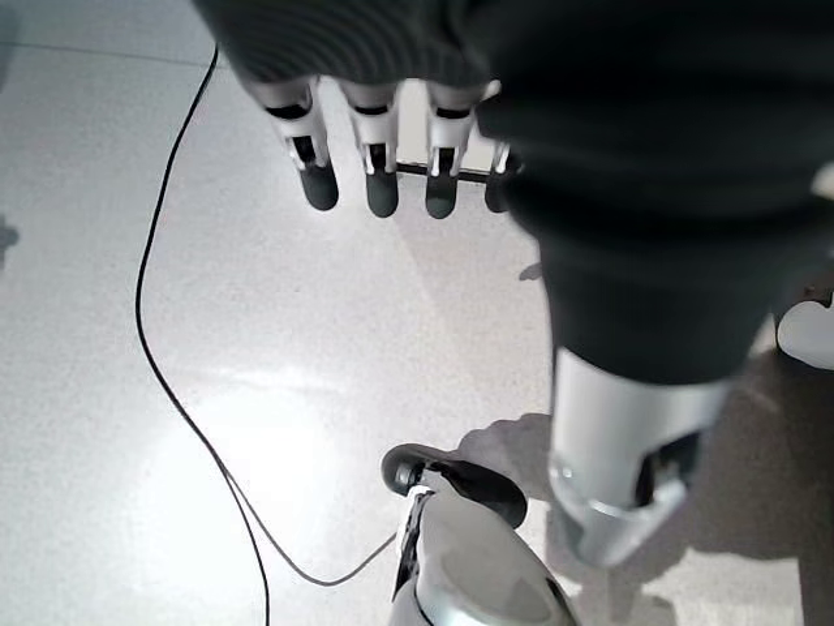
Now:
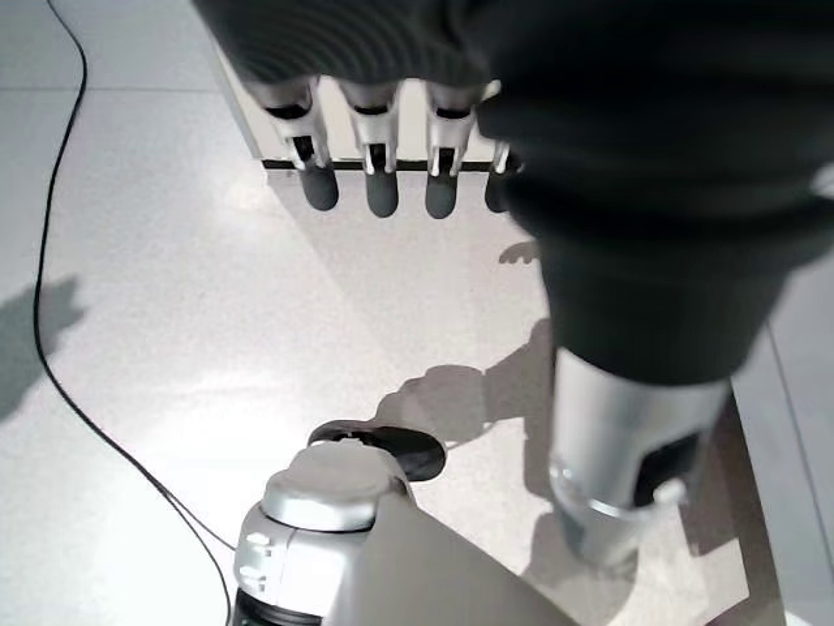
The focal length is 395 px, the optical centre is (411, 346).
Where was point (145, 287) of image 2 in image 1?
[244, 271]
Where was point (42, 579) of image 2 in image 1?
[102, 549]
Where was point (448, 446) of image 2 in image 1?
[530, 496]
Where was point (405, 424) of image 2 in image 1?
[487, 462]
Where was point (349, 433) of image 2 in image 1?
[429, 463]
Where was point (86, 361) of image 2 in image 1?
[178, 337]
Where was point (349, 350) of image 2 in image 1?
[437, 369]
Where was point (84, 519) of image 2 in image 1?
[151, 496]
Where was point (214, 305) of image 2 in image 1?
[308, 300]
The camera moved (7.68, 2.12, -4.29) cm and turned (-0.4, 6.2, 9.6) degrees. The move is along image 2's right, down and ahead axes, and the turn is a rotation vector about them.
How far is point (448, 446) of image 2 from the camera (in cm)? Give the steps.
Match in image 1: (530, 496)
Lens distortion: small
With the camera's turn undone = (530, 496) rotated by (0.4, -6.2, -9.6) degrees = (507, 471)
Parallax in x = 507 - 448 = 59 px
Pixels from centre = 507 - 411 = 96 px
Depth = (focal length * move right - pixels from centre * move ahead) / parallax = (395 * 7.68 - 96 * (-4.29)) / 59 = (3033.6 - (-411.84)) / 59 = 3445.44 / 59 = 58.4 cm
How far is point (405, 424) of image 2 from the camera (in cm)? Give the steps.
Match in image 1: (487, 462)
Lens distortion: small
With the camera's turn undone = (487, 462) rotated by (0.4, -6.2, -9.6) degrees = (461, 447)
Parallax in x = 461 - 405 = 56 px
Pixels from centre = 461 - 411 = 50 px
Depth = (focal length * move right - pixels from centre * move ahead) / parallax = (395 * 7.68 - 50 * (-4.29)) / 56 = (3033.6 - (-214.5)) / 56 = 3248.1 / 56 = 58.0 cm
